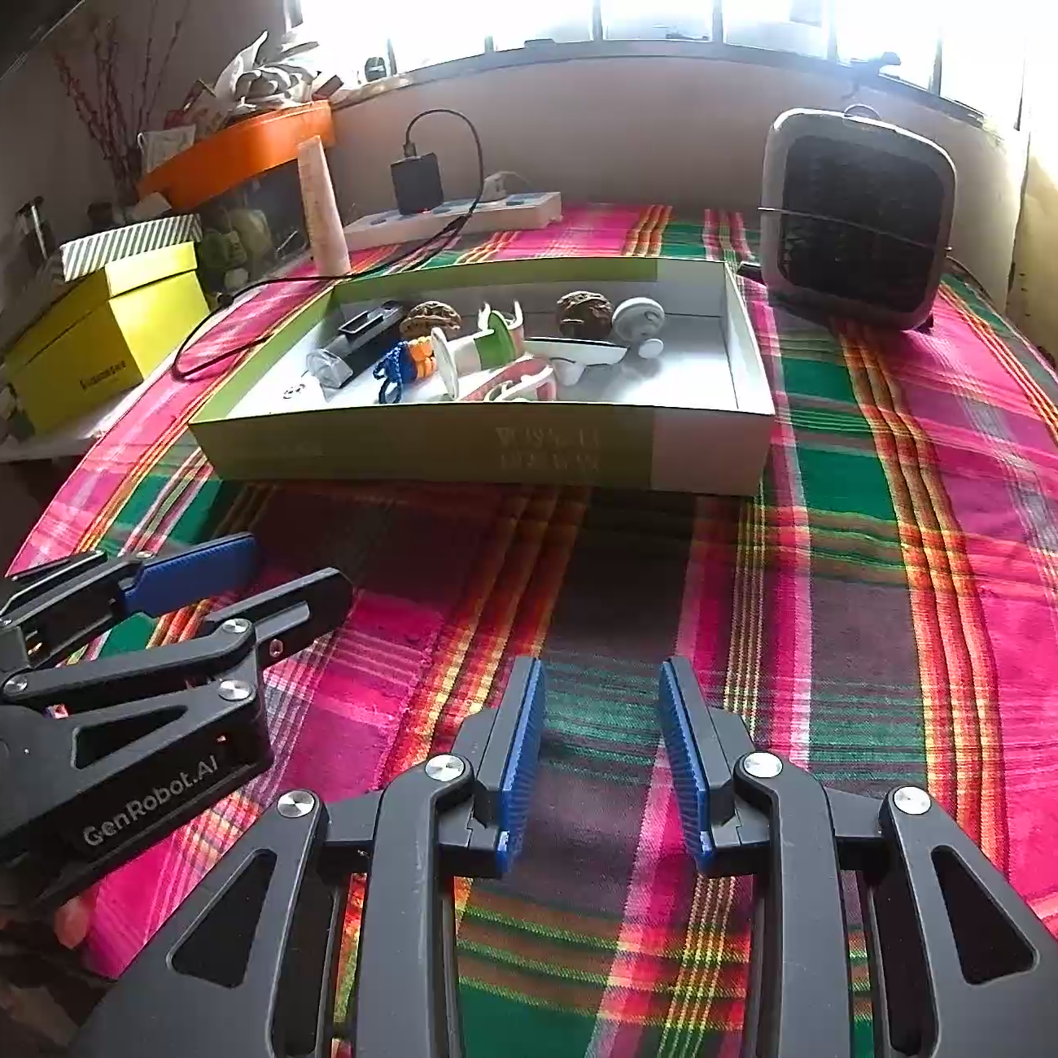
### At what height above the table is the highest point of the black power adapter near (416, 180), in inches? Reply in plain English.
It reaches 3.6 inches.

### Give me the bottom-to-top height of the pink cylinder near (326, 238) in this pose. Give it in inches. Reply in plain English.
It stands 4.8 inches high.

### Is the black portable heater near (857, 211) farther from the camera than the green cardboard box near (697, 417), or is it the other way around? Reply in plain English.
The black portable heater.

